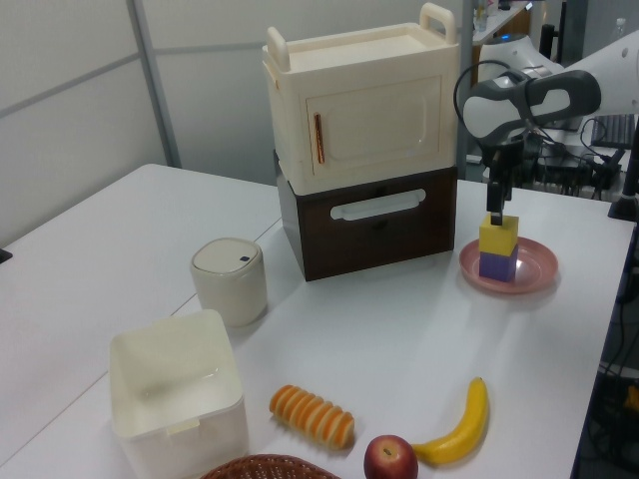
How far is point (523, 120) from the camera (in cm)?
88.2
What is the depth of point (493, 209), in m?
1.13
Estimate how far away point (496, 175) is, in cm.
113.1
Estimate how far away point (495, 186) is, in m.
1.11
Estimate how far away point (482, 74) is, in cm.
104.0
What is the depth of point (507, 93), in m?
0.89
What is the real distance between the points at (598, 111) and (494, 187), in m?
0.33
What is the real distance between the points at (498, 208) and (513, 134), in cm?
19.9
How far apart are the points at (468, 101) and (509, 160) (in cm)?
19.9
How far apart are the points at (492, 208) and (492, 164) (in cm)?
8.1
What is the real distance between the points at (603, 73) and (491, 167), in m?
0.37
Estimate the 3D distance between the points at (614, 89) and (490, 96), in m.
0.20
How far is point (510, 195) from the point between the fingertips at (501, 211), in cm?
4.6
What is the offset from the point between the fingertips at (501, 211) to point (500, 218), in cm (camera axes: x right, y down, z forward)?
-1.6, 1.6, -4.8
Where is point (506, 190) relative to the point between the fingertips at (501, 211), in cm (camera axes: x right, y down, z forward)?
-1.2, -3.6, -7.1
